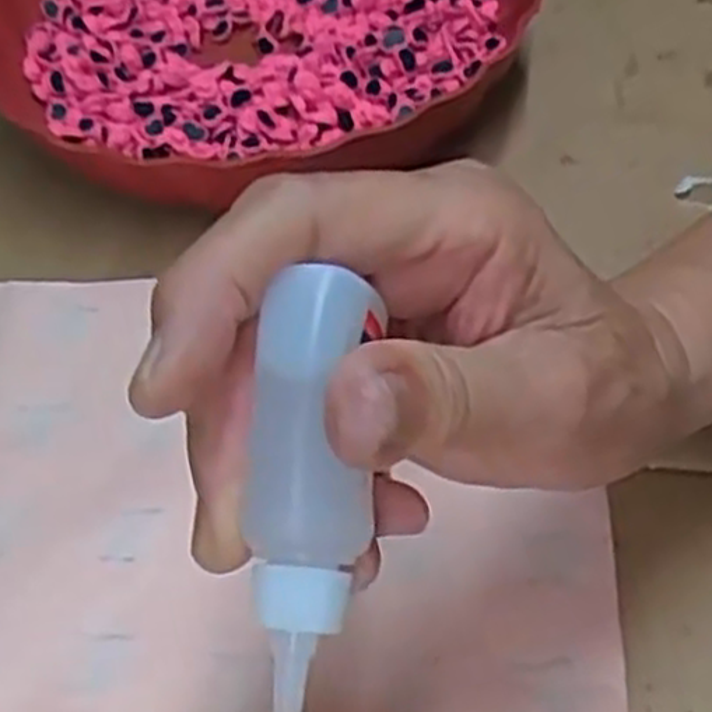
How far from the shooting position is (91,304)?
0.409 metres

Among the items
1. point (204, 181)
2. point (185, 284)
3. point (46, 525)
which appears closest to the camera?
point (185, 284)

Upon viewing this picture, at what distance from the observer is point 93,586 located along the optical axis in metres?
0.332

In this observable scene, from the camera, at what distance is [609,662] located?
0.991 ft

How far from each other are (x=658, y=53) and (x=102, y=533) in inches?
13.05

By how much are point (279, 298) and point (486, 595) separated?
0.545 feet

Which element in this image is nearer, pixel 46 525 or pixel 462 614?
pixel 462 614

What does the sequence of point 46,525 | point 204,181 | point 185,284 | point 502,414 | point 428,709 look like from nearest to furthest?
point 185,284
point 502,414
point 428,709
point 46,525
point 204,181

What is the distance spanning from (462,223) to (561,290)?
0.093 ft

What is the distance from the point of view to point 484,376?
0.629 feet

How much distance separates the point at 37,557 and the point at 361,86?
24.1cm

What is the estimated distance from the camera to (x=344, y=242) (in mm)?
189

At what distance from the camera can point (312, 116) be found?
45.5cm

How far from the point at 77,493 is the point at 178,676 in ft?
0.254

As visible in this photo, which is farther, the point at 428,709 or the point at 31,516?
the point at 31,516

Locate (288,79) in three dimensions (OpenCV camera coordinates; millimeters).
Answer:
(-30, -124, 475)

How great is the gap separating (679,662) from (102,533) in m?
0.180

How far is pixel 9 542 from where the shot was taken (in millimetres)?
347

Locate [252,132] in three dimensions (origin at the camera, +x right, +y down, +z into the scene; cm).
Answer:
(-4.4, -9.5, 45.2)

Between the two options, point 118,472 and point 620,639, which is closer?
point 620,639

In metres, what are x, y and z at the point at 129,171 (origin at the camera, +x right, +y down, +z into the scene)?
(-0.083, -0.068, 0.392)

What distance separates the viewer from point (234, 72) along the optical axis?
48.5 centimetres

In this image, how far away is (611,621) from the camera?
0.309 m
